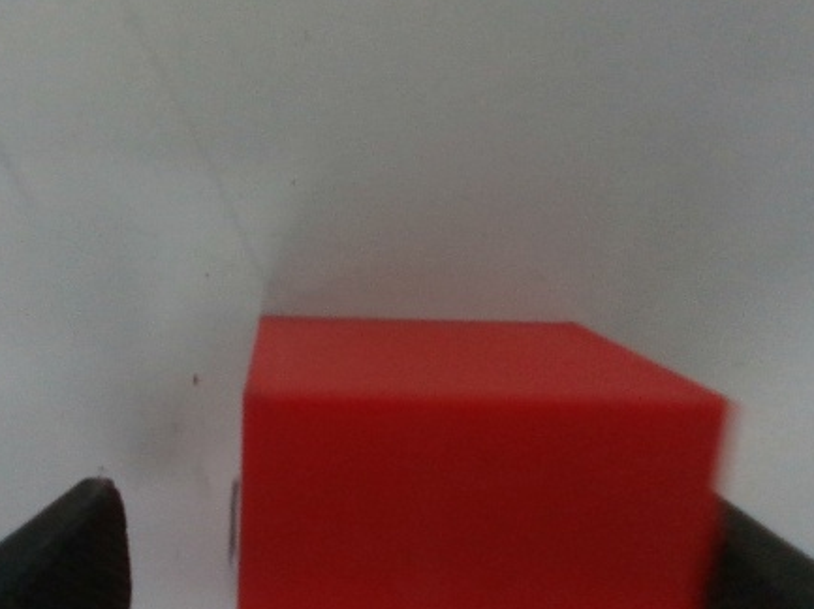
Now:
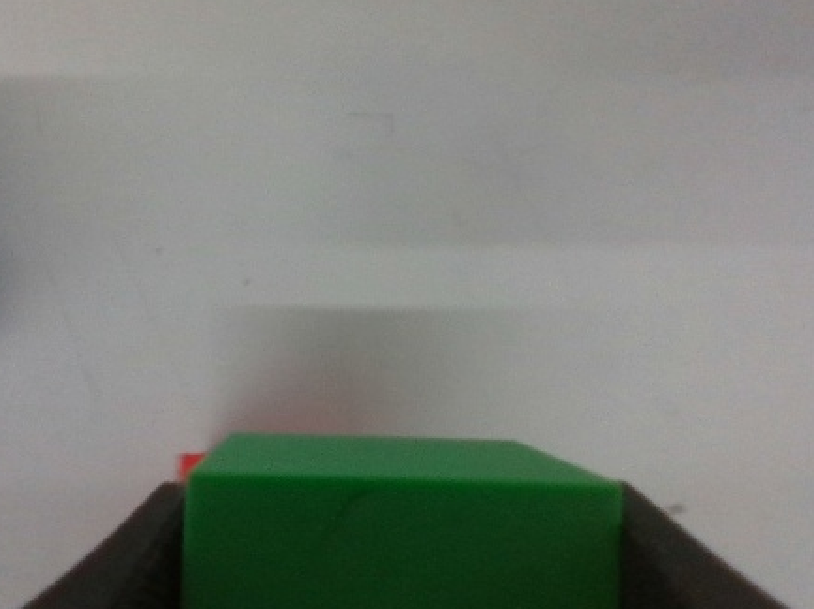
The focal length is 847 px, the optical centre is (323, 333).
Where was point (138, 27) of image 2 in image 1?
out of view
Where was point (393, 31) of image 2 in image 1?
out of view
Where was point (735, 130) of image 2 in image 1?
out of view
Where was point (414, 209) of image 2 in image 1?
out of view
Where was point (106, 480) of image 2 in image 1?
[85, 324]
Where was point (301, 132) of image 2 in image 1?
out of view
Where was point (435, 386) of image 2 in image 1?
[773, 111]
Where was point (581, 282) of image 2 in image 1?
out of view
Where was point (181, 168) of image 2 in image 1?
out of view
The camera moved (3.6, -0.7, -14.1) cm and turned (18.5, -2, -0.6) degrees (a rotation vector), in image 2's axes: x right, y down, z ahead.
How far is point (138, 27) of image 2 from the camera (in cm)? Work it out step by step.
In image 1: out of view, so can't triangulate
Estimated depth ≈ 28.6 cm
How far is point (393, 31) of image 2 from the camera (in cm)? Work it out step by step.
In image 1: out of view, so can't triangulate
Estimated depth ≈ 29.1 cm
